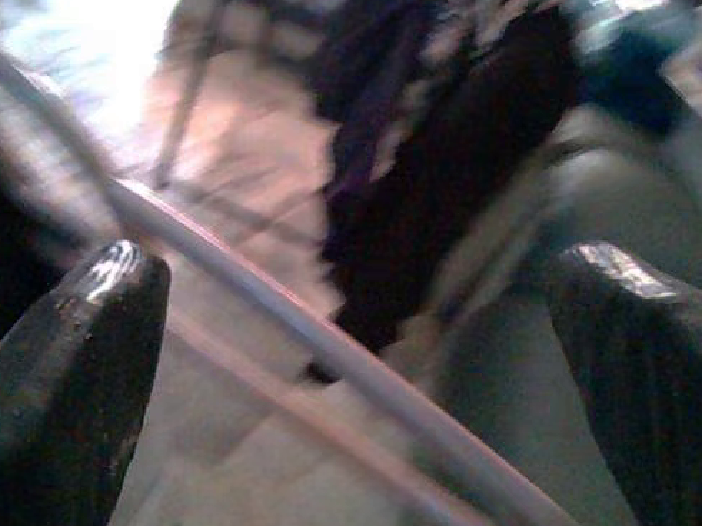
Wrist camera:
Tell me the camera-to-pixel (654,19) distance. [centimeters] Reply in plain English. Looking through the camera, pixel (654,19) is about 94.3 centimetres away.
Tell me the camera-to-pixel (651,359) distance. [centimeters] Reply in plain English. Looking through the camera, pixel (651,359) is about 7.6 centimetres away.
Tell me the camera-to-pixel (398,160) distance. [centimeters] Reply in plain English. Looking through the camera, pixel (398,160) is about 58.3 centimetres away.
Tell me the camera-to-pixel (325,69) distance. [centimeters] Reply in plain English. Looking through the camera, pixel (325,69) is about 60.6 centimetres away.
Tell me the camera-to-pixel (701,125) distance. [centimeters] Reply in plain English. Looking through the camera, pixel (701,125) is about 90.3 centimetres away.
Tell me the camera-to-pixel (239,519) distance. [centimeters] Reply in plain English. Looking through the camera, pixel (239,519) is about 84.9 centimetres away.
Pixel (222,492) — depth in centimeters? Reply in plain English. Pixel (222,492) lies at roughly 86.2 centimetres from the camera.
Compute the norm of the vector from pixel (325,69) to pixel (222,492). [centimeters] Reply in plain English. The actual distance between pixel (325,69) and pixel (222,492) is close to 62.4 centimetres.
